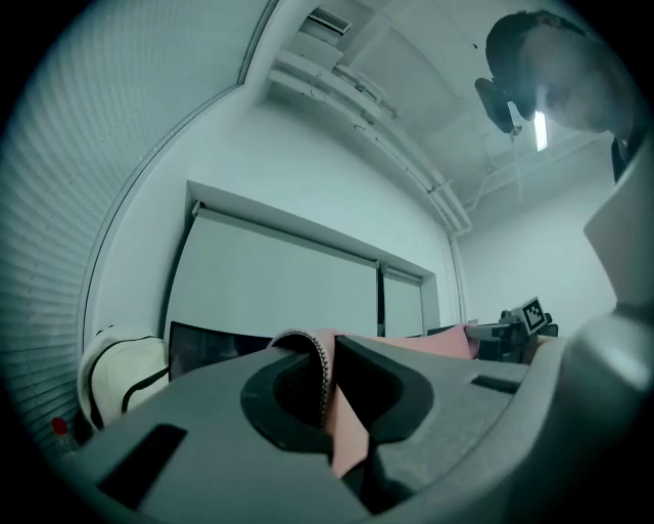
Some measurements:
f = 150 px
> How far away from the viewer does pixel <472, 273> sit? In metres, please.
2.158
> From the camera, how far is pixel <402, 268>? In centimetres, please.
144.9
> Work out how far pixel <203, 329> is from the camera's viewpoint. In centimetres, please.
31.8
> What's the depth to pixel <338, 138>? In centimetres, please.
131.6
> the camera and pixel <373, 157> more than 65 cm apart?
yes
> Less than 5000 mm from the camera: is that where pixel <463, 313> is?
yes
